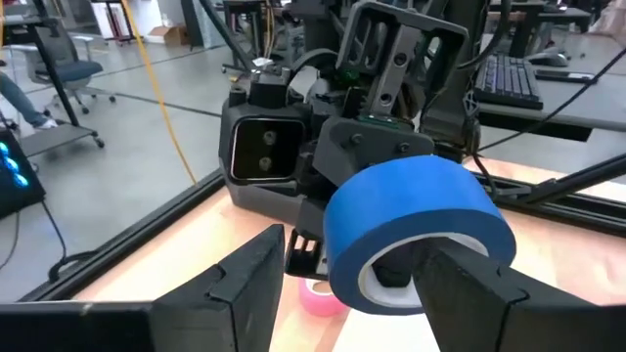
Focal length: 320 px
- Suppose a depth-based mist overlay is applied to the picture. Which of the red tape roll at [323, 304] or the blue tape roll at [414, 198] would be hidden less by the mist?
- The blue tape roll.
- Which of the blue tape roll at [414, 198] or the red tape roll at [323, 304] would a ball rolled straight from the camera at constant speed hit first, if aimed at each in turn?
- The blue tape roll.
